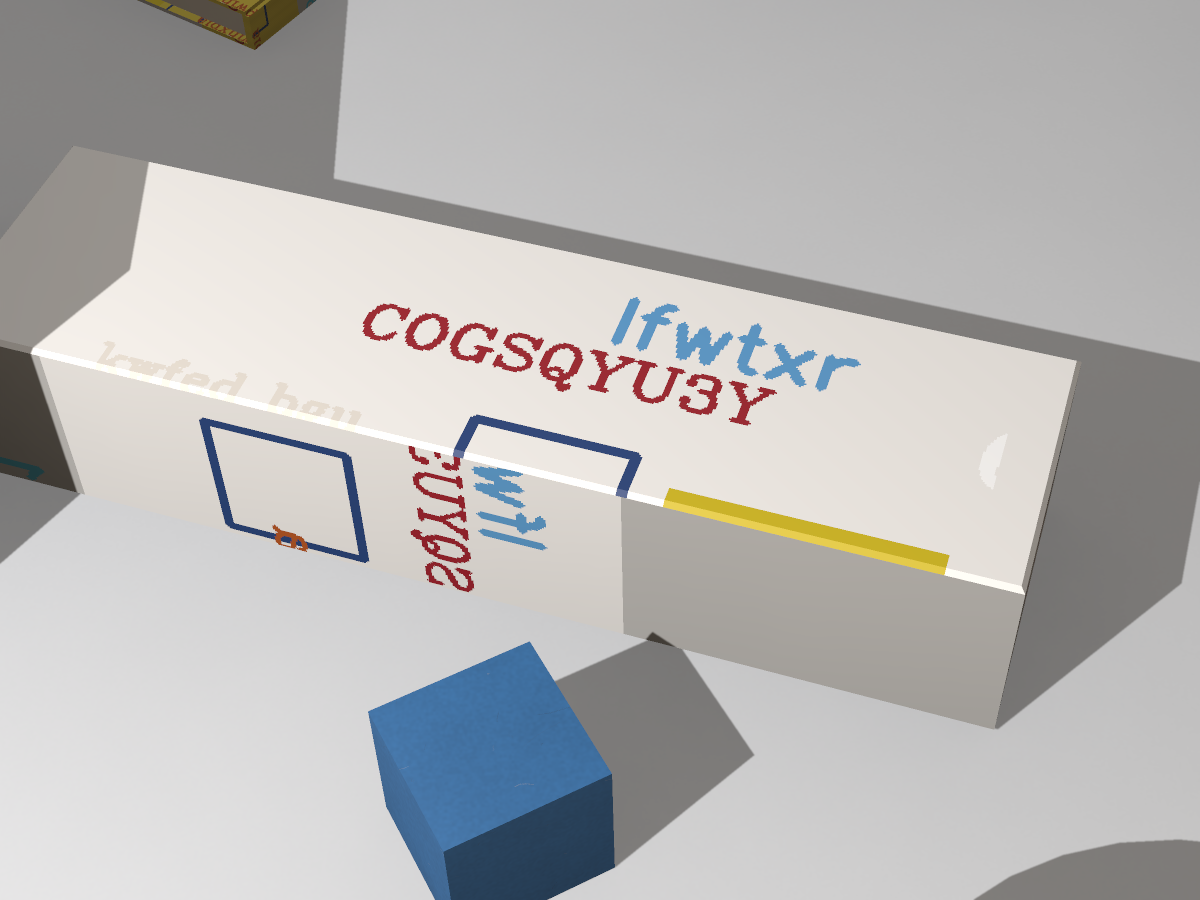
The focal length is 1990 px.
Operator: distance camera the cube at (x=496, y=783)
(Unit: inches) Tell me briefly.
Robot: Looks like 11.1 inches.
Operator: Report the depth value at the box at (x=535, y=426). (Unit: inches) Tell me briefly.
Robot: It's 12.3 inches away.
Operator: Can you measure pixel (x=1057, y=569) to pixel (x=635, y=489) (inches)? Tell me briefly.
Robot: 3.2 inches
Operator: Is distance camera to pixel (x=37, y=273) smaller than 30 inches?
Robot: yep
Operator: Estimate how far from the lens pixel (x=866, y=313) is. (Unit: inches) Tell me briefly.
Robot: Estimated at 15.0 inches.
Operator: the depth at pixel (x=635, y=489) (inches)? Tell me briefly.
Robot: Close to 11.9 inches.
Operator: Of the two, pixel (x=1057, y=569) and pixel (x=622, y=253), which is closest to the camera? Tell me briefly.
Robot: Pixel (x=1057, y=569) is the nearer one.
Operator: Determine whether pixel (x=313, y=498) is positioned at a distance of less than 6 inches from the camera.
Robot: nope
